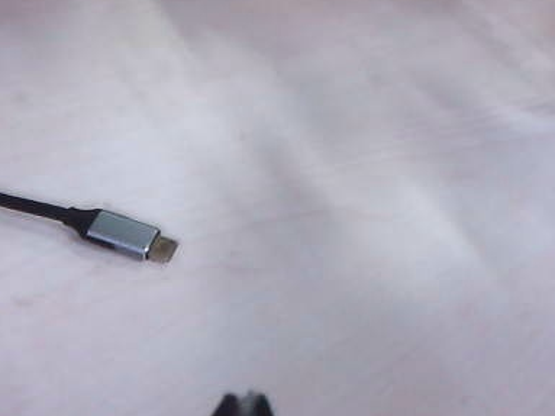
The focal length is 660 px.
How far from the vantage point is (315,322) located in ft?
0.67

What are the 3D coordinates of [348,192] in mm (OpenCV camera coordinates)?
(25, -6, 234)

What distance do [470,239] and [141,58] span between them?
15.3 centimetres

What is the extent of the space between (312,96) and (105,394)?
137mm

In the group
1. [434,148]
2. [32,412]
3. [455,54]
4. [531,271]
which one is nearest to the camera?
[32,412]

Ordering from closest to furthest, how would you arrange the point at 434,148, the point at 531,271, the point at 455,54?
the point at 531,271 → the point at 434,148 → the point at 455,54

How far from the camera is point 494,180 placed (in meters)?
0.24

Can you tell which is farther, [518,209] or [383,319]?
[518,209]

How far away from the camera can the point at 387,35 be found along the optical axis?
29.0cm

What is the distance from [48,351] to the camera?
0.20 meters

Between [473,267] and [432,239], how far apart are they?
1.6cm

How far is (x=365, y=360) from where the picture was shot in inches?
7.73

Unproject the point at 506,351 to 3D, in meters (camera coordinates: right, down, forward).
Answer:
(0.068, 0.043, 0.198)

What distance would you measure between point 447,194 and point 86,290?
126mm

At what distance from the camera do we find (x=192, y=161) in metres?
0.24

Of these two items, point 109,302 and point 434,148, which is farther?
point 434,148

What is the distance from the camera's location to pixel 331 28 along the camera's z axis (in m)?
0.29

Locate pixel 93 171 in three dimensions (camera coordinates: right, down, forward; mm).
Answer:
(-65, -13, 238)

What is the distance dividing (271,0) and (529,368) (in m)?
0.20

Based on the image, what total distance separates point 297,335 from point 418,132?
0.10 m

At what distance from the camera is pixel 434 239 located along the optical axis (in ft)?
0.73

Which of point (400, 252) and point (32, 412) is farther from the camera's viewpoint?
point (400, 252)

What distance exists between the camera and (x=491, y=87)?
26.9 centimetres
